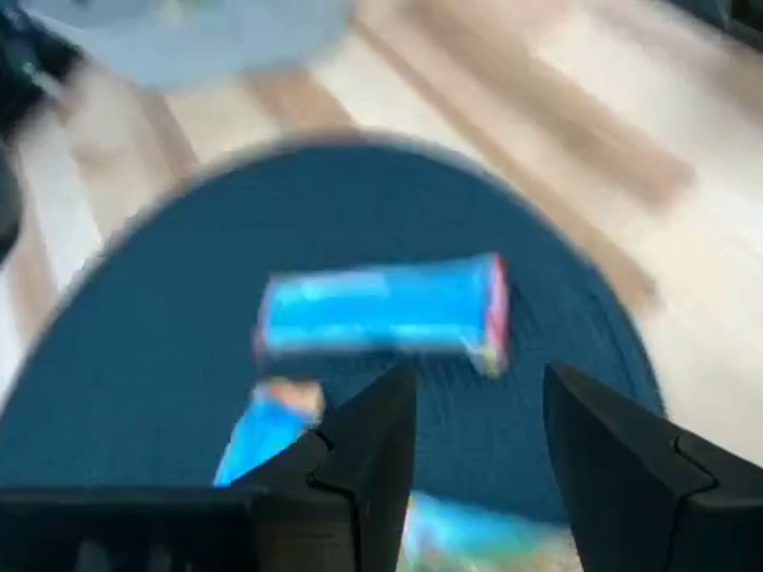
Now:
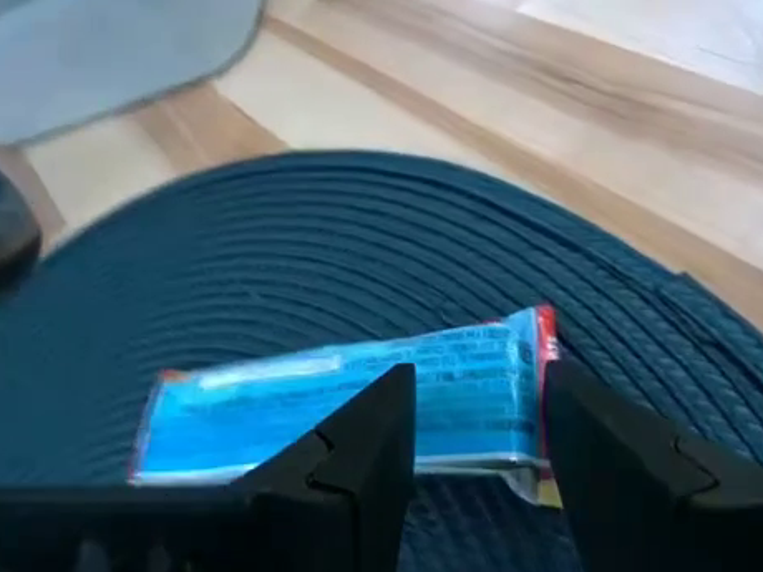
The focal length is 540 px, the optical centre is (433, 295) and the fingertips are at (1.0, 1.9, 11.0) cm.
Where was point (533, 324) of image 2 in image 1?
[489, 263]
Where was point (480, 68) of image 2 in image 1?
[490, 87]
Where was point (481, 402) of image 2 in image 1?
[457, 309]
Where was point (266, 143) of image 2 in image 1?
[344, 120]
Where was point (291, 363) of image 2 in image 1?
[356, 278]
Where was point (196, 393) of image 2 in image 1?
[301, 293]
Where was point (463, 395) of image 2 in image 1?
[447, 307]
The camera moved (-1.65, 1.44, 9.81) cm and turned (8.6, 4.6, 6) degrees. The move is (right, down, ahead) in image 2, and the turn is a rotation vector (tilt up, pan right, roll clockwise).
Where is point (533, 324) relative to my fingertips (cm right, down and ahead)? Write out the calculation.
Same point in image 1: (489, 263)
Lens distortion: small
With the camera's turn undone = (489, 263) rotated by (-8.6, -4.6, -6) degrees = (446, 341)
Parallax in x = 446 - 533 = -87 px
Pixels from centre = 446 - 433 = 13 px
Depth = (focal length * move right - pixels from centre * move ahead) / parallax = (540 * (-1.65) - 13 * 9.81) / (-87) = (-891 - 127.53) / (-87) = -1018.53 / (-87) = 11.7 cm
Right of the camera = (x - centre x) * depth / focal length = (533 - 433) * 11.7 / 540 = 2.2 cm
Down from the camera = (y - centre y) * depth / focal length = (324 - 295) * 11.7 / 540 = 0.6 cm
From the fingertips = (right, down, depth) - fingertips = (2.2, 0.6, 11.7) - (1.0, 1.9, 11.0) = (1.2, -1.3, 0.7) cm
Between the fingers? maybe
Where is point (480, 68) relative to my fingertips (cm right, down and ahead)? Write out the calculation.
Same point in image 1: (490, 87)
Lens distortion: small
With the camera's turn undone = (490, 87) rotated by (-8.6, -4.6, -6) degrees = (428, 174)
Parallax in y = 174 - 68 = 106 px
Pixels from centre = 174 - 295 = -121 px
Depth = (focal length * move down - pixels from centre * move ahead) / parallax = (540 * 1.44 - (-121) * 9.81) / 106 = (777.6 - (-1187.01)) / 106 = 1964.61 / 106 = 18.5 cm
Right of the camera = (x - centre x) * depth / focal length = (480 - 433) * 18.5 / 540 = 1.6 cm
Down from the camera = (y - centre y) * depth / focal length = (68 - 295) * 18.5 / 540 = -7.8 cm
From the fingertips = (right, down, depth) - fingertips = (1.6, -7.8, 18.5) - (1.0, 1.9, 11.0) = (0.6, -9.7, 7.5) cm
Between the fingers? no
